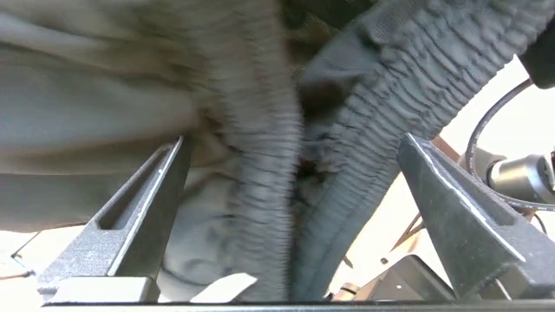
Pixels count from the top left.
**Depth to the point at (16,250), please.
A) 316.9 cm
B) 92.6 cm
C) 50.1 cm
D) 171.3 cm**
B

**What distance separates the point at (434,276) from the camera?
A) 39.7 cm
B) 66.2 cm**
A

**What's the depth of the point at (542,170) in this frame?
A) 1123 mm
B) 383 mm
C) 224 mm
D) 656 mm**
B

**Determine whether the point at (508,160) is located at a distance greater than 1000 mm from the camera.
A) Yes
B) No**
B

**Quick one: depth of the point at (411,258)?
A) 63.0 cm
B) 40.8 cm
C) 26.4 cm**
B

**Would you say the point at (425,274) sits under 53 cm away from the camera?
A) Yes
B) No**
A

